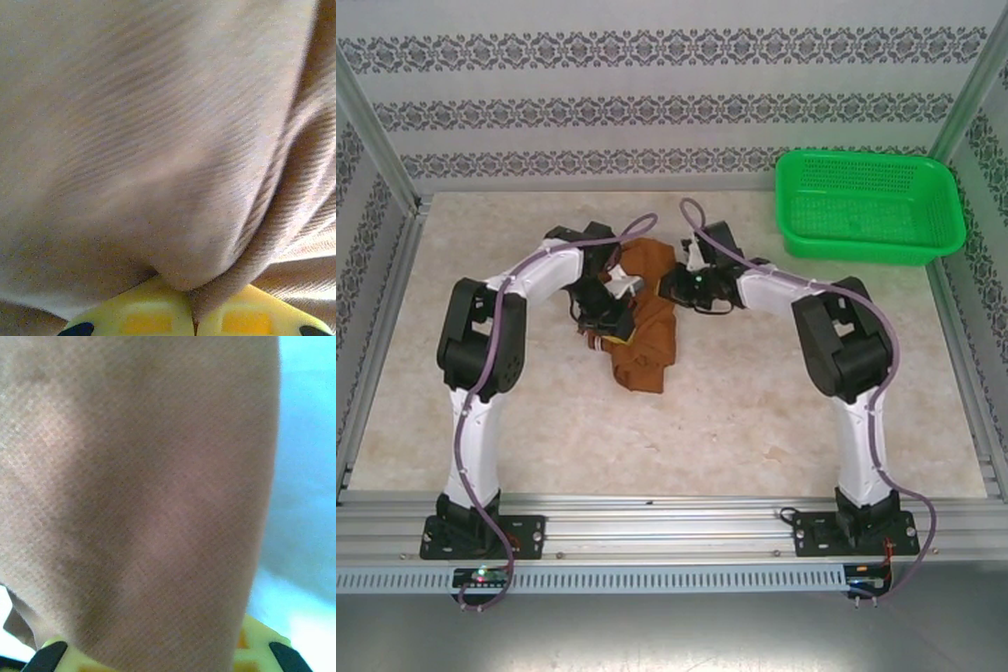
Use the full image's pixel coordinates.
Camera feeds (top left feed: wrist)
Measure how far the pants near <183, 135> sits above or below the gripper's centerline in the wrist view. I need it in inches. A rough figure will do. Answer in a sentence.
That's 2 inches up, gripper frame.
